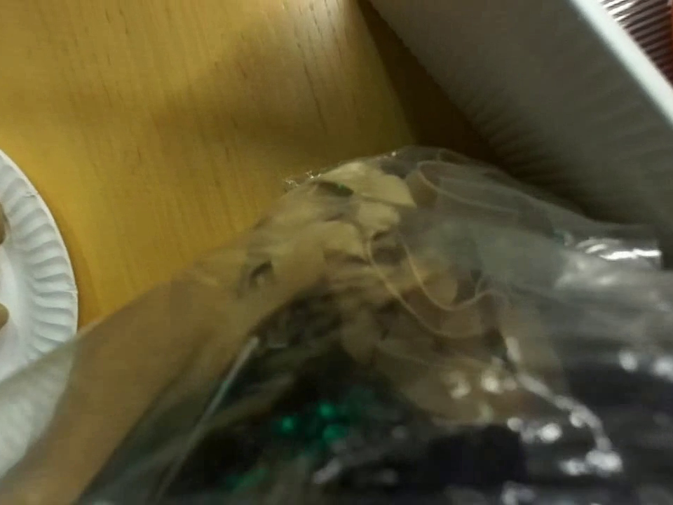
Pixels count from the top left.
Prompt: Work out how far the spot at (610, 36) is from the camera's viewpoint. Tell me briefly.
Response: Somewhere near 11.1 cm.

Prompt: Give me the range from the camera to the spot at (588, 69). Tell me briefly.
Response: It's roughly 12.7 cm from the lens.

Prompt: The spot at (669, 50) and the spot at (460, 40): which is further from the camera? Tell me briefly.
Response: The spot at (669, 50) is further away.

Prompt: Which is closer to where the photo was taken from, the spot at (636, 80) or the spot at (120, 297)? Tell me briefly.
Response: The spot at (636, 80) is closer.

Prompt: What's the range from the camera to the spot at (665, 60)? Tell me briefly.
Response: 25.8 cm or so.

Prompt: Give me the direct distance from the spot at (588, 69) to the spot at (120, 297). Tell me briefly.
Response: The distance is about 24.8 cm.

